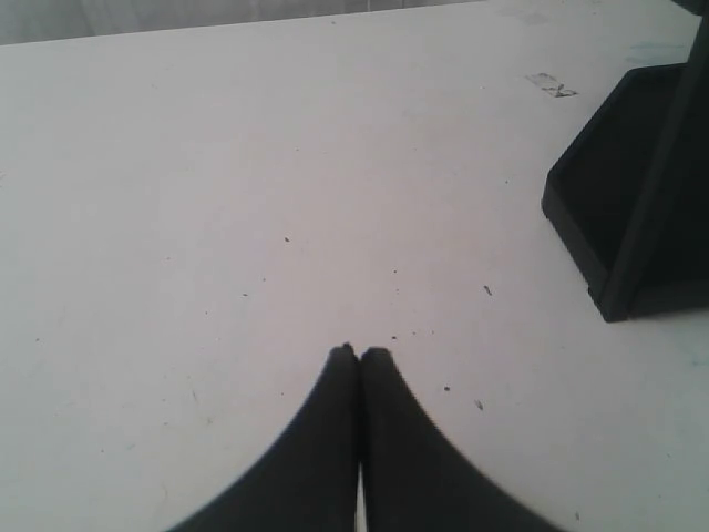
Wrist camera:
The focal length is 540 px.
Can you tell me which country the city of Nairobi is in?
Nairobi is in Kenya.
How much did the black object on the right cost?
I can't tell its price from the photo.
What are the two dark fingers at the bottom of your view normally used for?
Gripping and holding objects
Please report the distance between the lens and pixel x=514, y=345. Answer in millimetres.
approximately 305 mm
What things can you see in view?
A pale marked surface, a black object, dark gripper fingers
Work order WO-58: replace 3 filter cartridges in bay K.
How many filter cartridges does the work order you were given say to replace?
The work order says to replace 3 filter cartridges.
